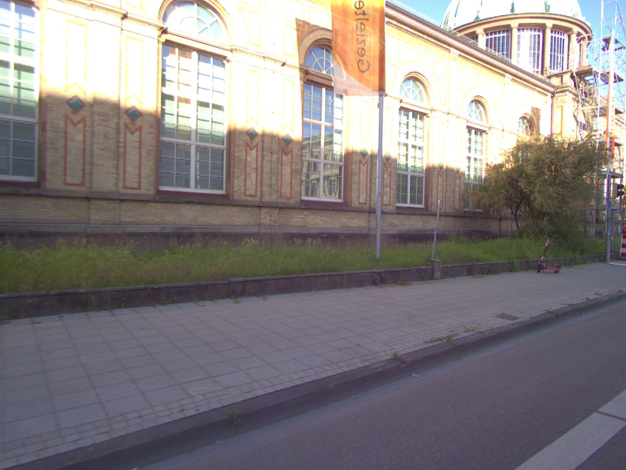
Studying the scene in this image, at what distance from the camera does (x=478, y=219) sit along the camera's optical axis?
21.3 metres

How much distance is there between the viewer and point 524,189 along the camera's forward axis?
17.9 meters

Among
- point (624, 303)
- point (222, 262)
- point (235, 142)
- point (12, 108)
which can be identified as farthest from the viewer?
point (235, 142)

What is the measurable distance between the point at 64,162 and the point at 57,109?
4.06ft

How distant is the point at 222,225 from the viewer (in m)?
13.3

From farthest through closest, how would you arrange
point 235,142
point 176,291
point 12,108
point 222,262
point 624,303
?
point 235,142 > point 12,108 > point 624,303 > point 222,262 > point 176,291

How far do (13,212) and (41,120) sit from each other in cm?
225

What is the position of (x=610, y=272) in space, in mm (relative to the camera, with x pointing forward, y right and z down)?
(13207, 9661, 1174)

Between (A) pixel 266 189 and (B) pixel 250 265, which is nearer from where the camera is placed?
(B) pixel 250 265

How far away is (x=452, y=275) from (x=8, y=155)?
1127 centimetres

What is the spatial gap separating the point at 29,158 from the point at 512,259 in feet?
43.8

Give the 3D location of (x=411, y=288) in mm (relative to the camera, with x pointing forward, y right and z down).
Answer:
(8623, 2027, 1070)

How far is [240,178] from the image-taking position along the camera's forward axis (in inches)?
538

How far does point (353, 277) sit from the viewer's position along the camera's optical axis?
880 cm

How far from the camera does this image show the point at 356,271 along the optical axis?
894cm

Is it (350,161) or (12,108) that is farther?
(350,161)

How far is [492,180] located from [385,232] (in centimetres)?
532

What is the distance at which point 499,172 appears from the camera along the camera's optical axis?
17015 millimetres

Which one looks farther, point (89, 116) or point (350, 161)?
point (350, 161)

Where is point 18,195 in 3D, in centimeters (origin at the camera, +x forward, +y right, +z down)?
(1039, -691, -89)

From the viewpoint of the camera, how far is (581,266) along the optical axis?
14.2 metres

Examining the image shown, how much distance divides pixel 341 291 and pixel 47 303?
468cm

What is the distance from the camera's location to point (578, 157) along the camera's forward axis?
17.3m
